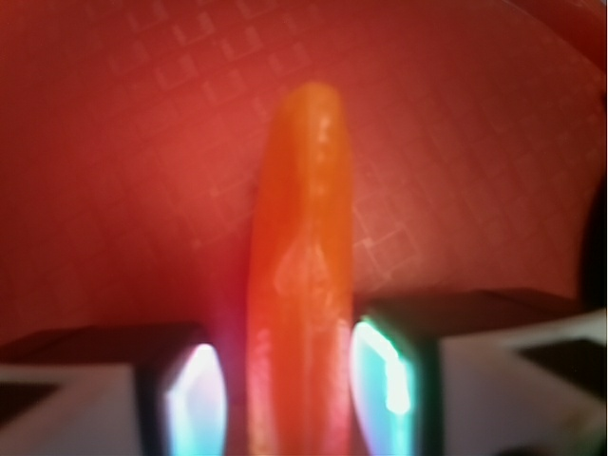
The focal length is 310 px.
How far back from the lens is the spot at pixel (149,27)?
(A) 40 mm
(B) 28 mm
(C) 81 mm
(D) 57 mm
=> (C) 81 mm
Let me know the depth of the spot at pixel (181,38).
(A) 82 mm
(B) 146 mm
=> (A) 82 mm
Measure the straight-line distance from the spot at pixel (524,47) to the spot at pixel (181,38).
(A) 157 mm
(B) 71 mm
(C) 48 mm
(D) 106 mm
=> (D) 106 mm
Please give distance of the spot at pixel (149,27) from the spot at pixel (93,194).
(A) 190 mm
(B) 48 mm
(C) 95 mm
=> (B) 48 mm
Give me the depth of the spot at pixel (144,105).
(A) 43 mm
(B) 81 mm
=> (B) 81 mm
